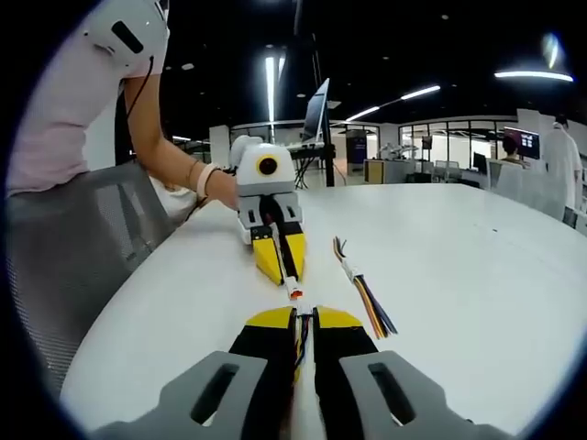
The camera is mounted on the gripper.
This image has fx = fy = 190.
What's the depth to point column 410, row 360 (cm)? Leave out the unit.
8.5
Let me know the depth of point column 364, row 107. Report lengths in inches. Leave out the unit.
194.1
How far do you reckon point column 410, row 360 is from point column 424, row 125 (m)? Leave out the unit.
6.867
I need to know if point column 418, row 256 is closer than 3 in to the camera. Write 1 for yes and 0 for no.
0
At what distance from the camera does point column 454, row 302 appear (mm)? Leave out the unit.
121
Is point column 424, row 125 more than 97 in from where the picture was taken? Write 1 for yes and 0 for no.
1
